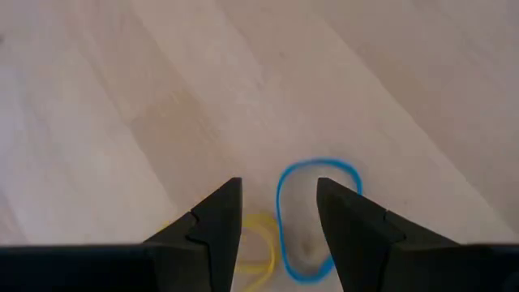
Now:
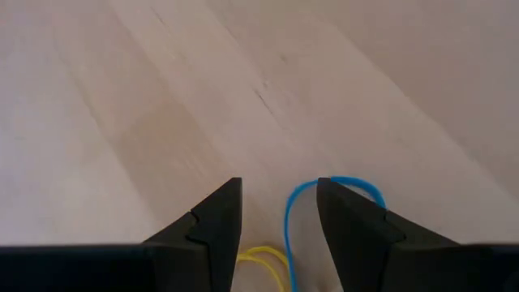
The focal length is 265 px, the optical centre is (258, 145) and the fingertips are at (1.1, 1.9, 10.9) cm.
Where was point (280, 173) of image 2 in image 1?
[274, 155]
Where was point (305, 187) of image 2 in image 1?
[297, 167]
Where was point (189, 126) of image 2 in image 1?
[197, 114]
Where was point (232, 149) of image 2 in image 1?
[234, 135]
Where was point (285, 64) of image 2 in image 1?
[283, 60]
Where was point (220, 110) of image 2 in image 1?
[224, 101]
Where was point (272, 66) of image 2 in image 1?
[270, 61]
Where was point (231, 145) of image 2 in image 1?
[233, 132]
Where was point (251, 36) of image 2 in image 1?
[253, 33]
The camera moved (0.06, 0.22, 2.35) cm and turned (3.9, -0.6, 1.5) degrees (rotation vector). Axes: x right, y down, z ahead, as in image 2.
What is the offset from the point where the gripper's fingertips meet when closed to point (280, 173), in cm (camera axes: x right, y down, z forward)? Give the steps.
Match in image 1: (274, 155)
Lens distortion: small
Without the rotation = (274, 155) rotated by (-3.9, 0.6, -1.5) degrees = (277, 173)
Parallax in x = 277 - 280 = -3 px, too small to triangulate
Depth ≈ 13.5 cm
Right of the camera = (x - centre x) · depth / focal length = (280 - 258) · 13.5 / 265 = 1.1 cm
Down from the camera = (y - centre y) · depth / focal length = (173 - 145) · 13.5 / 265 = 1.4 cm
Offset = (right, down, depth) - fingertips = (1.1, 1.4, 13.5) - (1.1, 1.9, 10.9) = (0.0, -0.5, 2.6) cm
Would closing now pinch that exact spot? no
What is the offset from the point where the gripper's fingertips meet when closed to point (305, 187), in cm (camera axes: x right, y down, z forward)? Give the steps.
Match in image 1: (297, 167)
Lens distortion: small
Without the rotation = (297, 167) rotated by (-3.9, 0.6, -1.5) degrees = (301, 184)
Parallax in x = 301 - 305 = -4 px, too small to triangulate
Depth ≈ 13.2 cm
Right of the camera = (x - centre x) · depth / focal length = (305 - 258) · 13.2 / 265 = 2.3 cm
Down from the camera = (y - centre y) · depth / focal length = (187 - 145) · 13.2 / 265 = 2.1 cm
Offset = (right, down, depth) - fingertips = (2.3, 2.1, 13.2) - (1.1, 1.9, 10.9) = (1.2, 0.2, 2.3) cm
Would closing now pinch that exact spot? no
